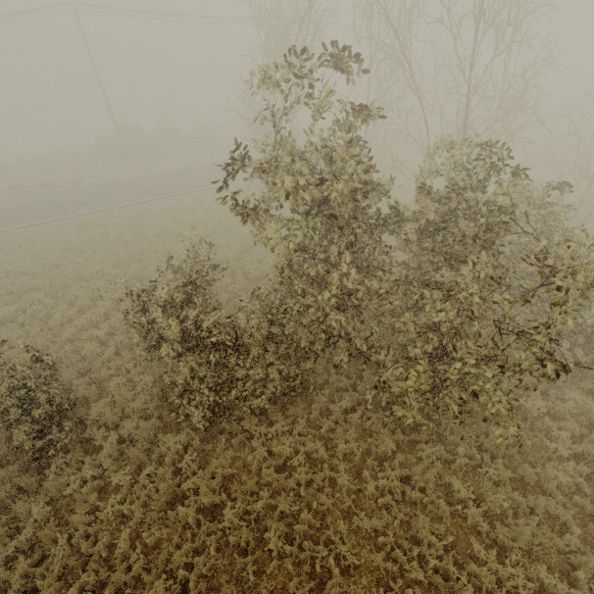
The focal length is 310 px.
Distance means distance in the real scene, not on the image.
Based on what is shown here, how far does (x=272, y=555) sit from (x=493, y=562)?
4.32 meters

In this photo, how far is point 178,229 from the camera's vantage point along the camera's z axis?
59.9 feet

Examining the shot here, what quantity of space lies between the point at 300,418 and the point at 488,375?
17.1 feet

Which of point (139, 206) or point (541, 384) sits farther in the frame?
point (139, 206)

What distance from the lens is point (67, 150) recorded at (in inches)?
1332

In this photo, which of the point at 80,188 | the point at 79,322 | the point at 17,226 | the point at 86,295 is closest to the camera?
the point at 79,322

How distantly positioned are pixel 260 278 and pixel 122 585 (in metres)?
10.6

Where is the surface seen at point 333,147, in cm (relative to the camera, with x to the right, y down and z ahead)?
(63, -255, 536)

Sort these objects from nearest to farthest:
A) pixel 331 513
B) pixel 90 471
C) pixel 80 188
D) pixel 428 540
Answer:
pixel 428 540
pixel 331 513
pixel 90 471
pixel 80 188

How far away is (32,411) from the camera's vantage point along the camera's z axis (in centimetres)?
751

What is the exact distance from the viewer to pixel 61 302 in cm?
1373

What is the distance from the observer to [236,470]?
25.4ft

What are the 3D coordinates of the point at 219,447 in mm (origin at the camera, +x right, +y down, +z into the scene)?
(-2044, 3961, 8237)

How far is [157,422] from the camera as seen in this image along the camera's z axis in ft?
28.2

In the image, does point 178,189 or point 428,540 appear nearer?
point 428,540

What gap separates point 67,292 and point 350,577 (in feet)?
49.9

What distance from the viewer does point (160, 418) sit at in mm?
9138

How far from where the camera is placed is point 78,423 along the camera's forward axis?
8250 mm

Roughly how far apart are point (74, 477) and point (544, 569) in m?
10.2

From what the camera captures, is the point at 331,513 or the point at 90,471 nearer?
the point at 331,513
